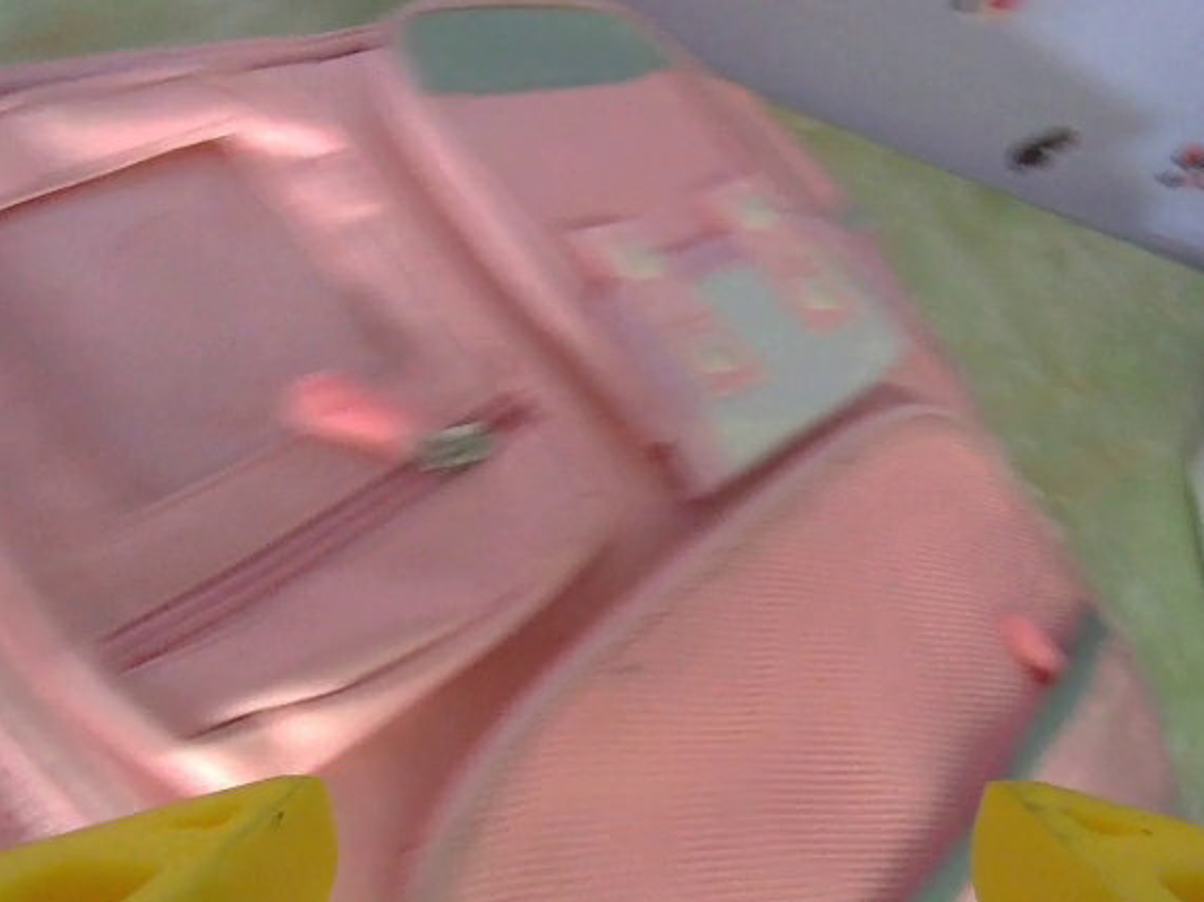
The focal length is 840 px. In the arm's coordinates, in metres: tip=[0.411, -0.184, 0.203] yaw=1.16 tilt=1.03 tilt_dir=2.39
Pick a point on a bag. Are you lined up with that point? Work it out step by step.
Bag: pixel (771, 722)
Spot straight below the gripper: (455, 815)
Error right in the picture ~ 0.076 m
Error up in the picture ~ 0.024 m
Picture right, in the arm's axes = (cos(yaw), sin(yaw)) = (cos(1.16), sin(1.16)) = (0.399, 0.917)
Picture up, in the arm's axes = (-sin(yaw), cos(yaw)) = (-0.917, 0.399)
Move = error right * picture right + error up * picture up = 0.076 * (0.399, 0.917) + 0.024 * (-0.917, 0.399) = (0.008, 0.079) m
Target = tip + move = (0.411, -0.184) + (0.008, 0.079) = (0.419, -0.105) m
Distance to move = sqrt(0.008**2 + 0.079**2) = 0.079 m
Lined up (within 0.02 m)? 0.079 >= 0.02, so no
